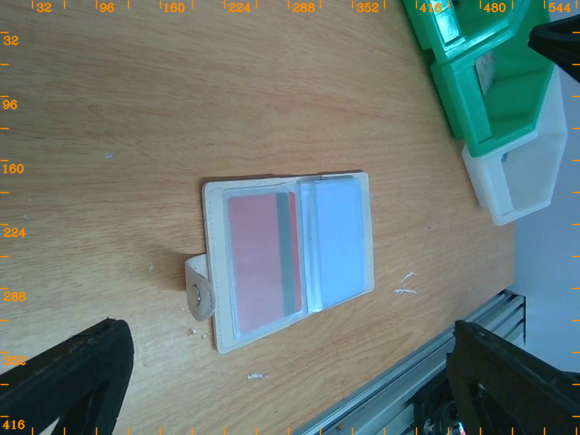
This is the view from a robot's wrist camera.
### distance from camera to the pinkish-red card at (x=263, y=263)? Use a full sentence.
The distance between the lens and the pinkish-red card at (x=263, y=263) is 23.1 centimeters.

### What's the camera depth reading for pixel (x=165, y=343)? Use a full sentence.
The camera is separated from pixel (x=165, y=343) by 19.3 centimeters.

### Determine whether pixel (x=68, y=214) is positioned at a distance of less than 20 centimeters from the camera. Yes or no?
Yes.

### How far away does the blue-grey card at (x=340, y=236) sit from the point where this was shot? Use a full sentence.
The blue-grey card at (x=340, y=236) is at a depth of 27.8 centimeters.

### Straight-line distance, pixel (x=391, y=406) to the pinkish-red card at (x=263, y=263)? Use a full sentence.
The straight-line distance between pixel (x=391, y=406) and the pinkish-red card at (x=263, y=263) is 23.1 centimeters.

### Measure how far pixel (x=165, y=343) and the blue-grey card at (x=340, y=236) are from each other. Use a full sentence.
The blue-grey card at (x=340, y=236) lies at a distance from pixel (x=165, y=343) of about 14.8 centimeters.

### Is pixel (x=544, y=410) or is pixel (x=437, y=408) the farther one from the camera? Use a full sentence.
Between pixel (x=544, y=410) and pixel (x=437, y=408), the object deeper in the scene is pixel (x=437, y=408).

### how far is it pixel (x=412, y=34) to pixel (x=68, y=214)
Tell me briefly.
Straight-line distance, pixel (x=412, y=34) to pixel (x=68, y=214): 35.3 centimeters.

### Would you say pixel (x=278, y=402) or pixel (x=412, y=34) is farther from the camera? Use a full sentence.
Comparing pixel (x=278, y=402) with pixel (x=412, y=34), the object at greater depth is pixel (x=412, y=34).

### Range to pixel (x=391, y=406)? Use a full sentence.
Pixel (x=391, y=406) is at a depth of 34.9 centimeters.

